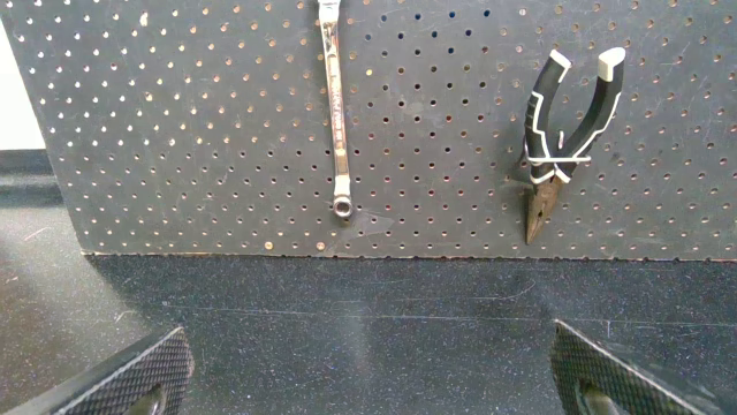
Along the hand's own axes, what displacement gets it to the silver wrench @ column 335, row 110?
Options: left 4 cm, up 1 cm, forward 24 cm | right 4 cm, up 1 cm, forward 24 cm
left 4 cm, up 1 cm, forward 24 cm
